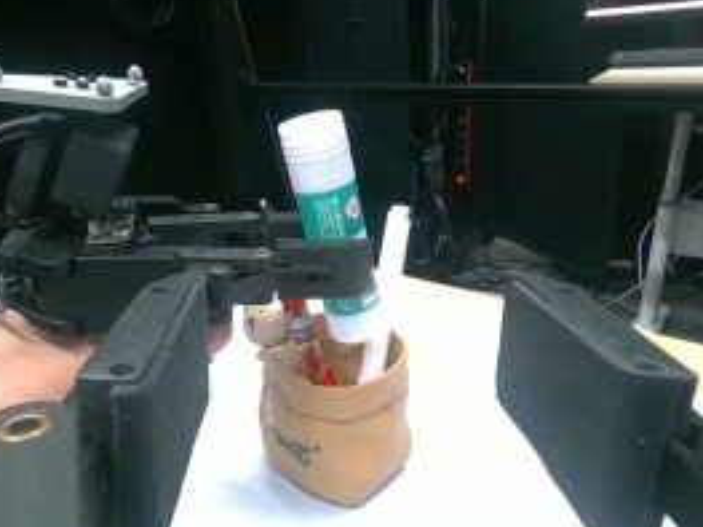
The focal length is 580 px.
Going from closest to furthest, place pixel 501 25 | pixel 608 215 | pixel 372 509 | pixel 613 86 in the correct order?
pixel 372 509
pixel 613 86
pixel 608 215
pixel 501 25

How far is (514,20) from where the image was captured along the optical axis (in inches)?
75.56

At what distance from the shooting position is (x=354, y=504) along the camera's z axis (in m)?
0.30

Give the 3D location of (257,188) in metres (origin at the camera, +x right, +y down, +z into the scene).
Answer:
(-0.257, -0.203, 1.568)

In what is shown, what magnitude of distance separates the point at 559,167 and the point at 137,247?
181.7 centimetres

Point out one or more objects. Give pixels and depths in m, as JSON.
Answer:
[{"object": "tan pouch", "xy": [338, 426], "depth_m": 0.276}]

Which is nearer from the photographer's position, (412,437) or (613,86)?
(412,437)

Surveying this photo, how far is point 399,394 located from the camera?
29.0cm

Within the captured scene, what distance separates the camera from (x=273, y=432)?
0.996 ft

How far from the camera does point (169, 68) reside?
1.40 meters

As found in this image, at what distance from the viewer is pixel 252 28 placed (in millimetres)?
1438

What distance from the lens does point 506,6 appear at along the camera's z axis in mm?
1932

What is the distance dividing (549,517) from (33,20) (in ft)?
4.18

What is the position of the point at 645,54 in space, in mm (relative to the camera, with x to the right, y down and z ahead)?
(645, -461, 1363)

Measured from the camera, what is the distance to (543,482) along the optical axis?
1.033ft

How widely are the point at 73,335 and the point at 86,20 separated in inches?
49.42

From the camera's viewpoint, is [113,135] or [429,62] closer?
[113,135]

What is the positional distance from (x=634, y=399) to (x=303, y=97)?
1.39 meters
